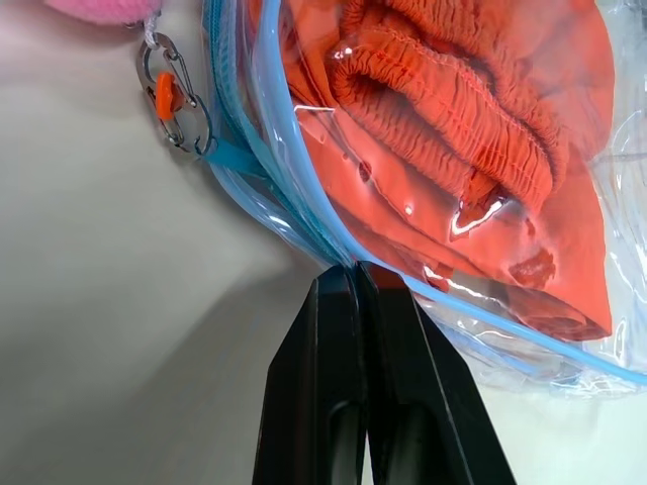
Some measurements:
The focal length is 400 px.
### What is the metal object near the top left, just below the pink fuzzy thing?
A small metal carabiner clip

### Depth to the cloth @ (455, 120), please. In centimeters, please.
I'd estimate 11.0cm.

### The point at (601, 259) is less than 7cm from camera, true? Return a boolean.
False

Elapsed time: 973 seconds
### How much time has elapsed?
The elapsed time is 973 seconds.

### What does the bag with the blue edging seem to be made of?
It seems to be made of clear, flexible plastic.

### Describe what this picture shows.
Black gripper jaws are at the blue edge of a clear plastic bag holding folded orange-red fabric, with a metal clip and a pink fuzzy item nearby on a pale surface.

